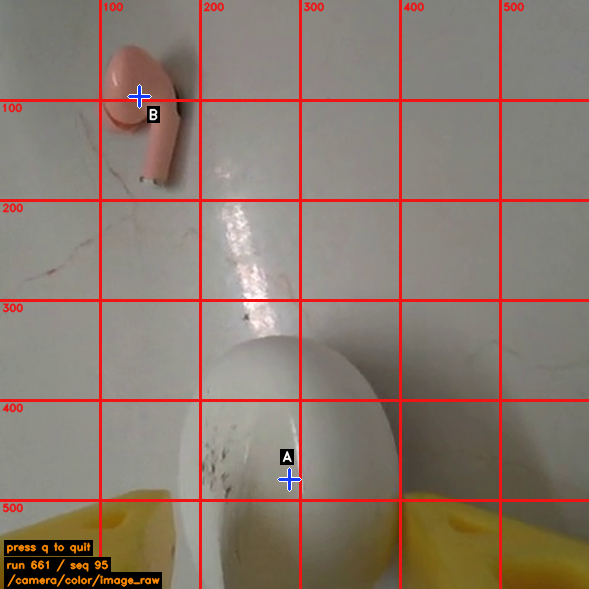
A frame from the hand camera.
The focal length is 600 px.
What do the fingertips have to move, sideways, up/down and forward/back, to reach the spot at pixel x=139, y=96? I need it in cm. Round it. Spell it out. left three centimetres, up five centimetres, forward eight centimetres
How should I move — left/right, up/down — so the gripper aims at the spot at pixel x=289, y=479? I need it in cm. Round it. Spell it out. right zero centimetres, up one centimetre
